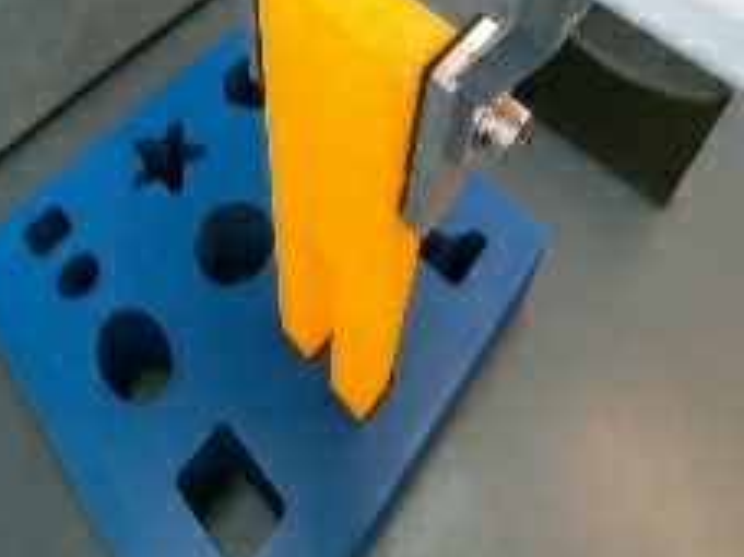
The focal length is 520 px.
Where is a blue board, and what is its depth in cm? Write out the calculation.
Location: (145, 270)
Edge pixels: (12, 216), (416, 466)
Size in pixels = √((416 - 12)² + (466 - 216)²) = 475 px
Real size ≈ 23.7 cm
Depth = focal length · real size / size in pixels = 520 · 23.7 / 475 = 25.9 cm
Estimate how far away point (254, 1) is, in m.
0.142
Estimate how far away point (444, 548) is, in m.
0.246
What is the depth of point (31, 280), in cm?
26.5
